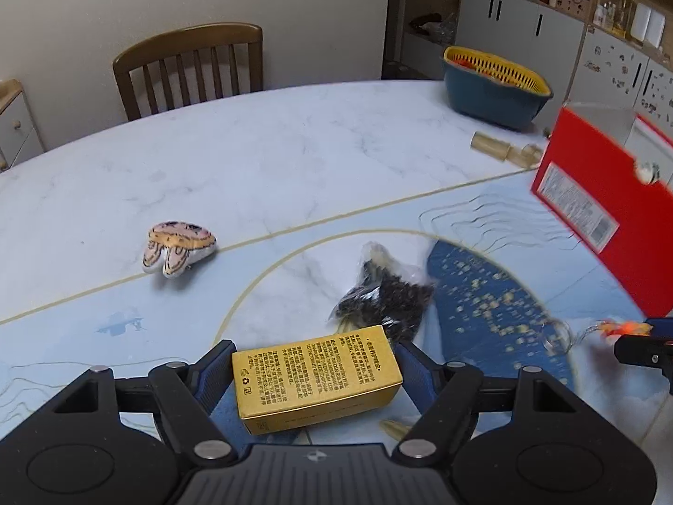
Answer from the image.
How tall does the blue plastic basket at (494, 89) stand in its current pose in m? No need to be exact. It's 0.08 metres tall.
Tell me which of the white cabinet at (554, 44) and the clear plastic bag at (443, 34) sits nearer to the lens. The white cabinet, by the look of it.
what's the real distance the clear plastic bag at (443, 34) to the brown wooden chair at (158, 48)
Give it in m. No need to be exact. Around 2.27 metres, point to point.
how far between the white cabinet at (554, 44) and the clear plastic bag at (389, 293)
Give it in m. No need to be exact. ~2.16 metres
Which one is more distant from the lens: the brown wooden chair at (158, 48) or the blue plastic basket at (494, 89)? The brown wooden chair is further.
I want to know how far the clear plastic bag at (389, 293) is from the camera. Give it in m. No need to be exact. 0.21 metres from the camera.
